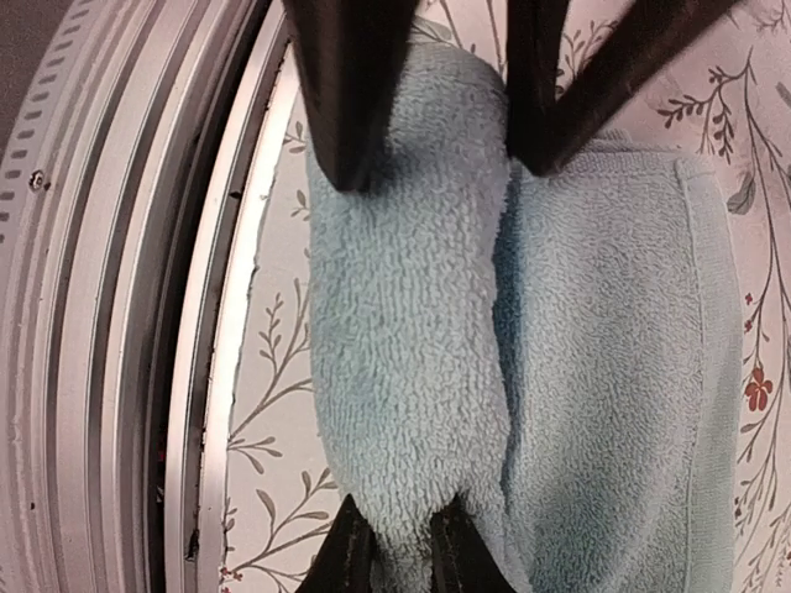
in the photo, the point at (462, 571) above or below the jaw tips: Below
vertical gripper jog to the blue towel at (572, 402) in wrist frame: Up 1.3 cm
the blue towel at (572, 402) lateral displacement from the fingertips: Right 4.8 cm
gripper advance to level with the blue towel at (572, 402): 2.3 cm
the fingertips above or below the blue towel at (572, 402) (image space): Below
